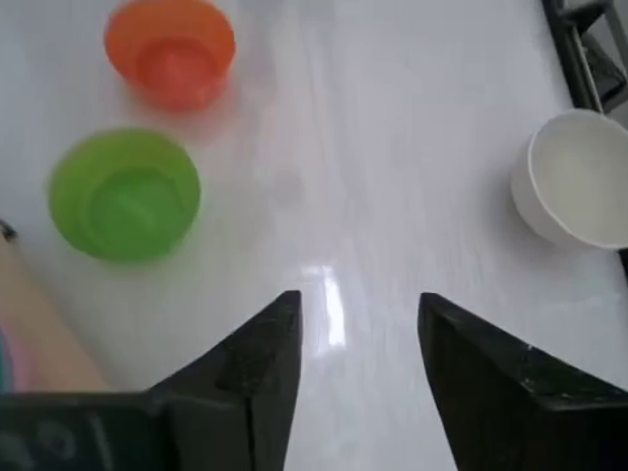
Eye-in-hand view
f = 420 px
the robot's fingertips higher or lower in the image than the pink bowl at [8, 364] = higher
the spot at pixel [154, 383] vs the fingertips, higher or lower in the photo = lower
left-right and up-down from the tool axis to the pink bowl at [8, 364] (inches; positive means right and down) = (-7.2, 3.5)
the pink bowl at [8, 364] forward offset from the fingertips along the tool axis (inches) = 3.7
